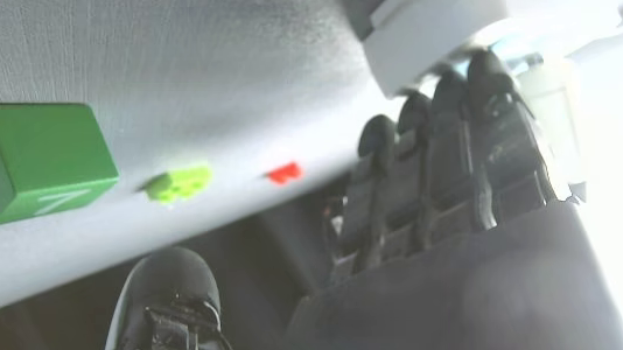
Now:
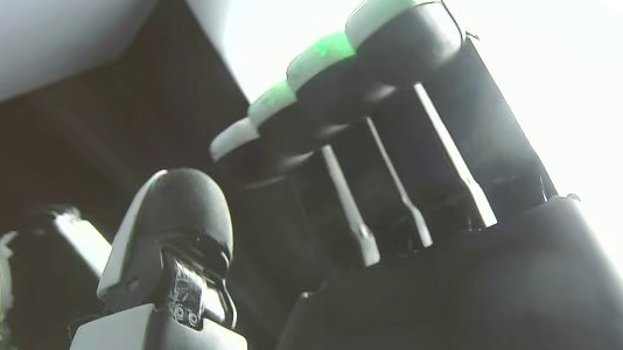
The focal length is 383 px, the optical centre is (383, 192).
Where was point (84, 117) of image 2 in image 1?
[295, 236]
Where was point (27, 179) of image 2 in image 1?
[249, 281]
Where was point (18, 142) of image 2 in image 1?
[248, 252]
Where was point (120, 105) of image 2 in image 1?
[321, 229]
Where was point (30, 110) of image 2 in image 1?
[261, 227]
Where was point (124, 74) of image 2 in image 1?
[327, 204]
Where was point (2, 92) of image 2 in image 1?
[250, 214]
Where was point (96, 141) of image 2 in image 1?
[299, 256]
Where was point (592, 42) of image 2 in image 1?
out of view
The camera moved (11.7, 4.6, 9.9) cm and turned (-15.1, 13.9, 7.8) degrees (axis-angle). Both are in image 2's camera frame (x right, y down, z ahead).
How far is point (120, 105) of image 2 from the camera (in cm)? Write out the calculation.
In image 1: (321, 229)
Lens distortion: small
With the camera's turn undone = (321, 229) rotated by (15.1, -13.9, -7.8) degrees = (218, 142)
Disparity in x = 218 - 120 = 98 px
Pixels from centre = 218 - 383 = -165 px
Depth = (focal length * move right - pixels from centre * move ahead) / disparity = (383 * 11.7 - (-165) * 9.9) / 98 = (4481.1 - (-1633.5)) / 98 = 6114.6 / 98 = 62.4 cm
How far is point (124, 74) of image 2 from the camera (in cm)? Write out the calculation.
In image 1: (327, 204)
Lens distortion: small
With the camera's turn undone = (327, 204) rotated by (15.1, -13.9, -7.8) degrees = (219, 114)
Disparity in x = 219 - 124 = 95 px
Pixels from centre = 219 - 383 = -164 px
Depth = (focal length * move right - pixels from centre * move ahead) / disparity = (383 * 11.7 - (-164) * 9.9) / 95 = (4481.1 - (-1623.6)) / 95 = 6104.7 / 95 = 64.3 cm
